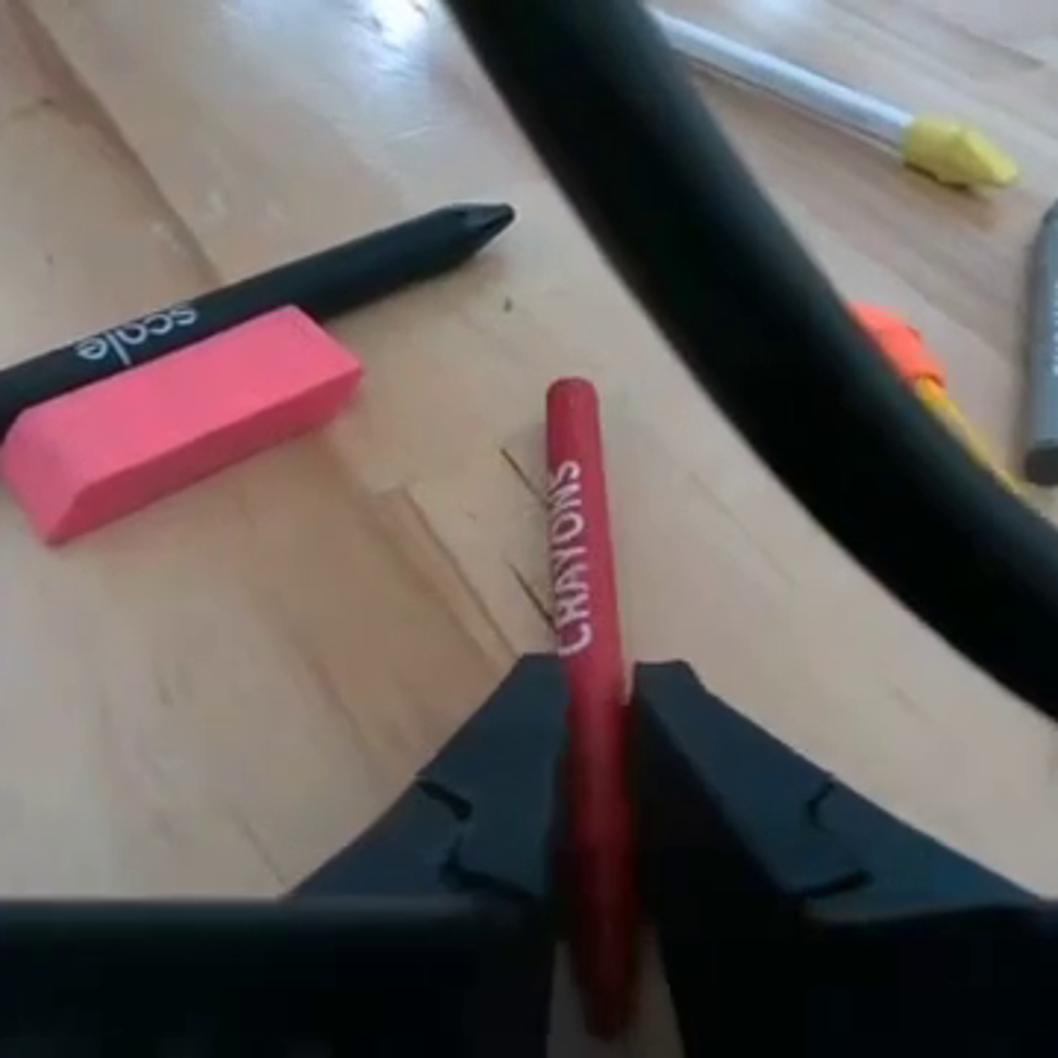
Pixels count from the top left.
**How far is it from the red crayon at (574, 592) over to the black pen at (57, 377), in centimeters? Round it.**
7 centimeters

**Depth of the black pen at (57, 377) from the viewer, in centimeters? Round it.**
12 centimeters

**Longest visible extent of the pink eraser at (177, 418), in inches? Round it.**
2 inches

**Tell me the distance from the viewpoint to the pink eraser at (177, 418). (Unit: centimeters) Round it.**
12 centimeters

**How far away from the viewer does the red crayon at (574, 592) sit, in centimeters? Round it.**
11 centimeters

